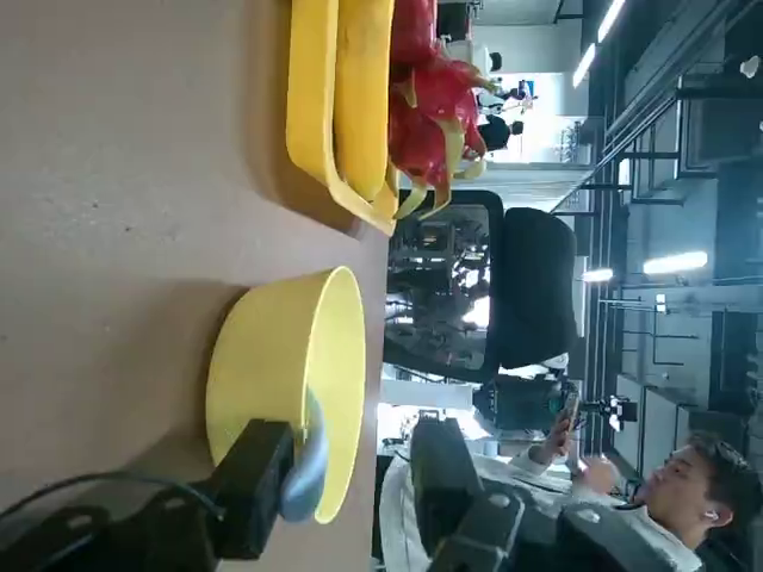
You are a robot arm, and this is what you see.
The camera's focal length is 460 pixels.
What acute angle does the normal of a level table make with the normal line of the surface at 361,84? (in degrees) 77
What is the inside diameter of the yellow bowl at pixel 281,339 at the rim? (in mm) 113
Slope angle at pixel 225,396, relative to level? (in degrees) 74
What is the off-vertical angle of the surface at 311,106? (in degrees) 31
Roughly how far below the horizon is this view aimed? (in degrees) 10
